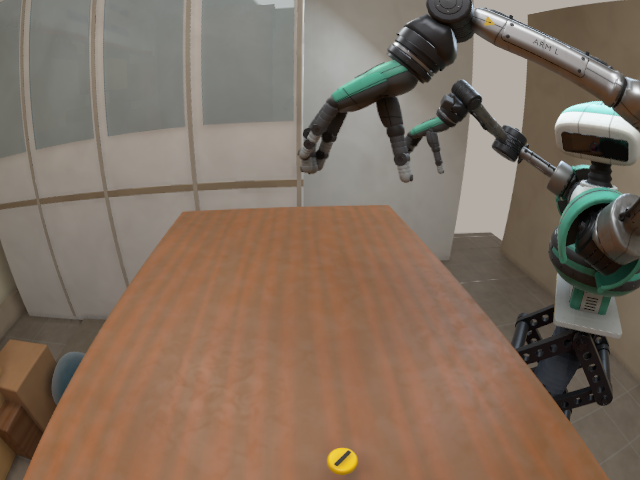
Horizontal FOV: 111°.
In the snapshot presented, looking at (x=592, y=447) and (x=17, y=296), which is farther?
(x=17, y=296)

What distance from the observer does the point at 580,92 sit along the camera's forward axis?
1768 mm

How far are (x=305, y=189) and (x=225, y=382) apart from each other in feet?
6.901

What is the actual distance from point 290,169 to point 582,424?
2.131m

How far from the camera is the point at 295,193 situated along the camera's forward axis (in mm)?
1756

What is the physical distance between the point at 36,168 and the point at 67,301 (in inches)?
38.09

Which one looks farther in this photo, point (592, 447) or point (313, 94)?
point (313, 94)

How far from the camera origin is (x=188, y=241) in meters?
0.970

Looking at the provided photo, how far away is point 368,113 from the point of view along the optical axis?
7.552 feet

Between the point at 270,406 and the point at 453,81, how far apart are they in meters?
2.601

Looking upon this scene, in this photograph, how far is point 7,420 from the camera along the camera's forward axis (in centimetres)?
84.2

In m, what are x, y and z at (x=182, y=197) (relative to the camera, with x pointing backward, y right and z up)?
(-1.685, -0.751, 0.232)

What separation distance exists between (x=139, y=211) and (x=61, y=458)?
1.610 m

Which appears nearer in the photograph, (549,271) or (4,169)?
(4,169)

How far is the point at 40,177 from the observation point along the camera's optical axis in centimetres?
149.3

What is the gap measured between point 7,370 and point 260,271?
149.3 cm

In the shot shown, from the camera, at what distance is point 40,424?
1.017m

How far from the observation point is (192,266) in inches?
32.56

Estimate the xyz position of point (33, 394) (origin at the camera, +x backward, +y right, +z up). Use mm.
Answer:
(-1029, -1373, -740)

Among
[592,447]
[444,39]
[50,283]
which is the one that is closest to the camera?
[444,39]

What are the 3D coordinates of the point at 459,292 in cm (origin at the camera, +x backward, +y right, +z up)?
(-72.8, 33.1, -12.5)

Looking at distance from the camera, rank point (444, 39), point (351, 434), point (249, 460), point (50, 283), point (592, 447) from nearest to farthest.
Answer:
point (444, 39)
point (249, 460)
point (351, 434)
point (592, 447)
point (50, 283)

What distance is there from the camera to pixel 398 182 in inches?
100.51
